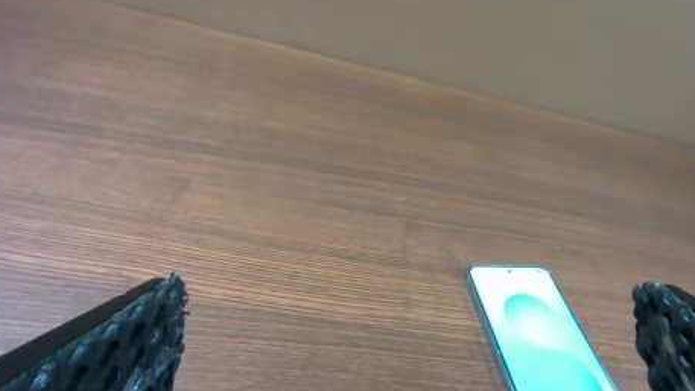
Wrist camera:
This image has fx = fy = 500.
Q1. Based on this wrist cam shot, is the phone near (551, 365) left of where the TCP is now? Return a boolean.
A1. false

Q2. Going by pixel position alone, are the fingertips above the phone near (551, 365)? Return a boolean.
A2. true

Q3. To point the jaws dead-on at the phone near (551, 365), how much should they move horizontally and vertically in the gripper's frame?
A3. 8.2 centimetres to the right and 18.9 centimetres down

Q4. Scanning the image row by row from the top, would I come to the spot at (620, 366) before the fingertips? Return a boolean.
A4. false

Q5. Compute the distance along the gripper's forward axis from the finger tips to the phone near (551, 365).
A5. ~13.7 centimetres

